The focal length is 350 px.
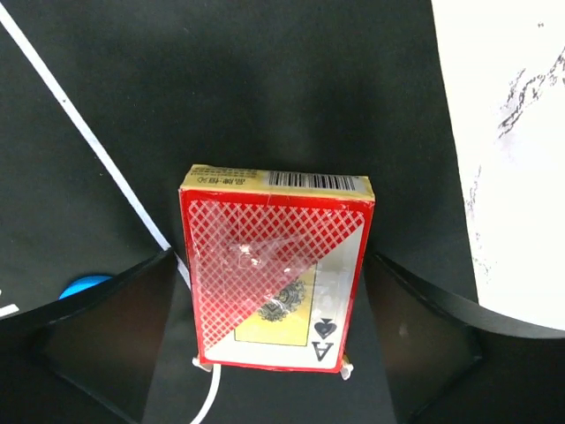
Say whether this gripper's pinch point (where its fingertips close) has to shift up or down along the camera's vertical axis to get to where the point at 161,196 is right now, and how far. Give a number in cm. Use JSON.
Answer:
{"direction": "up", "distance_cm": 2.7}

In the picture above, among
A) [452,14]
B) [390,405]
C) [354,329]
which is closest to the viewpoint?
[452,14]

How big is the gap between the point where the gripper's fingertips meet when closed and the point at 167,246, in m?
0.045

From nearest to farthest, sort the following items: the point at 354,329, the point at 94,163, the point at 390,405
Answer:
the point at 94,163 → the point at 354,329 → the point at 390,405

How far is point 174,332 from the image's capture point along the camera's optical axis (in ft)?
0.586

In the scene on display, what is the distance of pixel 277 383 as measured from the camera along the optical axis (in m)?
0.199

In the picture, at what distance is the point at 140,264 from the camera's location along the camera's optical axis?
12.6 centimetres

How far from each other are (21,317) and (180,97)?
79 mm

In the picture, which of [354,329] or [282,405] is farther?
[282,405]

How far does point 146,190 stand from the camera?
13.6 centimetres

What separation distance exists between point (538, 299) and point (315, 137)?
0.437ft

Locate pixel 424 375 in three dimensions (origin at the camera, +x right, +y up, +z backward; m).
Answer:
(0.036, -0.041, -0.089)

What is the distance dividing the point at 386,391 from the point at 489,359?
16.2 cm

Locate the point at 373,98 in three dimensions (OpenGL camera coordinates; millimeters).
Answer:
(30, 40, -116)

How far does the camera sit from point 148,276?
119mm

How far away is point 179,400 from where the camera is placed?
21.1 cm

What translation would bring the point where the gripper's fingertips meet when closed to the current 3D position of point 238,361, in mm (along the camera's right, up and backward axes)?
(-14, -47, -6)

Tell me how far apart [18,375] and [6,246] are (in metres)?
0.120

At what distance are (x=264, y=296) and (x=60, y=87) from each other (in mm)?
103

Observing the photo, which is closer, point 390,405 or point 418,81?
point 418,81

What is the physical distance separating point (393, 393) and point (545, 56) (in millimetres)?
119

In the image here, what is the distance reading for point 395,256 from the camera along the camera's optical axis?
0.491ft

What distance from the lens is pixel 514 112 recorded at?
0.384 feet

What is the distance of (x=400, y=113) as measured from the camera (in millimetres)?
118

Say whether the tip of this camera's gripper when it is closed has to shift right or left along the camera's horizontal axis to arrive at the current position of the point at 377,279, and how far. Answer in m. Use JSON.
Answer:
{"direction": "right", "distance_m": 0.042}

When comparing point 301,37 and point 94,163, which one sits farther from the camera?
point 94,163

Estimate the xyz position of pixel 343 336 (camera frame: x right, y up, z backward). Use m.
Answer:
(0.024, -0.050, -0.145)
